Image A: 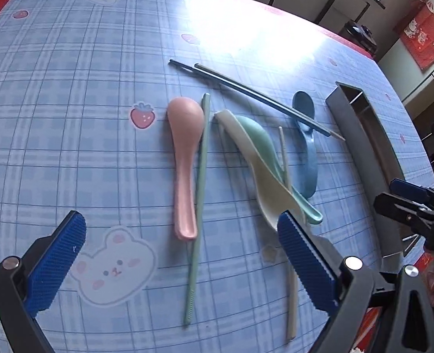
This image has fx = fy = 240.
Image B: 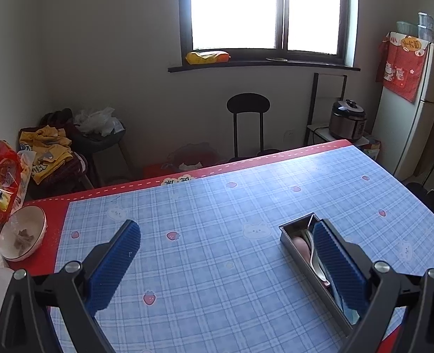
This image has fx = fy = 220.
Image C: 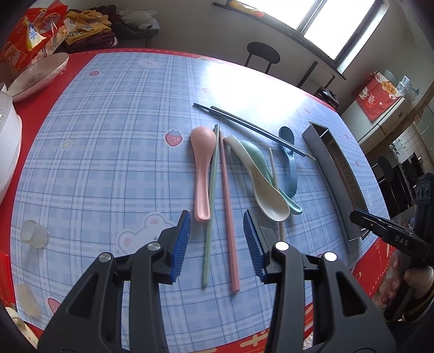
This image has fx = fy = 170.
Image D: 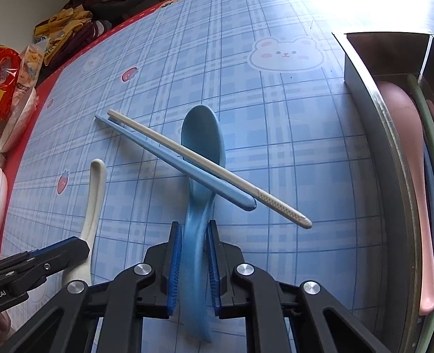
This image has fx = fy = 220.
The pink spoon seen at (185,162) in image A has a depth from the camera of 20.9 cm.
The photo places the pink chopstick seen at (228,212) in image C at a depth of 19.3 cm.
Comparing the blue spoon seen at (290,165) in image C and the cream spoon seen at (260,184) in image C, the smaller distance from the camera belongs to the cream spoon.
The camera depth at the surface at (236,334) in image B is 30.1 cm.
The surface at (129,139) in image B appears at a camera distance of 125.7 cm.
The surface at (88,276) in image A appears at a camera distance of 14.9 cm.
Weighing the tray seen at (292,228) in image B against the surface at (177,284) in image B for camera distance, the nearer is the surface at (177,284) in image B.
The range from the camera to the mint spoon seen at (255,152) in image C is 24.3 cm.
